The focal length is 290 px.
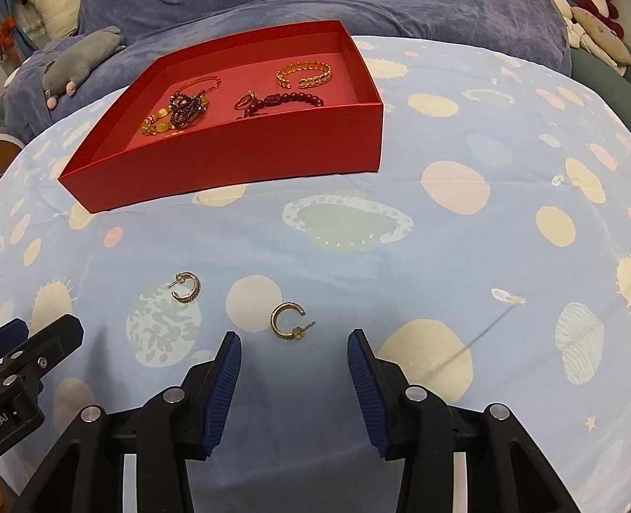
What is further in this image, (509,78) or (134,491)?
(509,78)

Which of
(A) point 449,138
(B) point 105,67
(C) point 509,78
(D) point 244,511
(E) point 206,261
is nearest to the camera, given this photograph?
(D) point 244,511

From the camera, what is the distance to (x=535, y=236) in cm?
14.5

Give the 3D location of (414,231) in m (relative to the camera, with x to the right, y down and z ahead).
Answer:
(0.055, -0.014, 0.155)

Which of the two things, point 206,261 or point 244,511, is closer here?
point 244,511

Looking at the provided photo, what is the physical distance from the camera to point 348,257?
15.1 cm

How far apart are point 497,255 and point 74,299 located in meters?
0.278

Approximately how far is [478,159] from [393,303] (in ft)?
0.441

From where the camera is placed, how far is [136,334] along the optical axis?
139 millimetres

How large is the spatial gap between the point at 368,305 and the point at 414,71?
27.6 centimetres

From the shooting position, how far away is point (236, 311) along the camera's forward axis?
5.57 inches

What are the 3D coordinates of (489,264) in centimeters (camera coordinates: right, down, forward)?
(9.6, 0.3, 14.0)

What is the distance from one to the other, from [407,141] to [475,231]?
3.37 inches

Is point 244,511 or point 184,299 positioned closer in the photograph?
point 244,511

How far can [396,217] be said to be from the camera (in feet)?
0.529

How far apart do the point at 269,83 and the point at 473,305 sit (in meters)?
0.280

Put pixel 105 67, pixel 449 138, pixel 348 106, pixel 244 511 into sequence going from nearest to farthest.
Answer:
pixel 244 511
pixel 348 106
pixel 449 138
pixel 105 67

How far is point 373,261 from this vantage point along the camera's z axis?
148 mm

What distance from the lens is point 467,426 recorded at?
0.066 meters

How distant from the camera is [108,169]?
0.158 m

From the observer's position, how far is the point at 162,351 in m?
0.133

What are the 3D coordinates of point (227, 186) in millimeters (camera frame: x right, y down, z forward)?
(-59, -48, 188)

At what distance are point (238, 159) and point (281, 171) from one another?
2.8cm
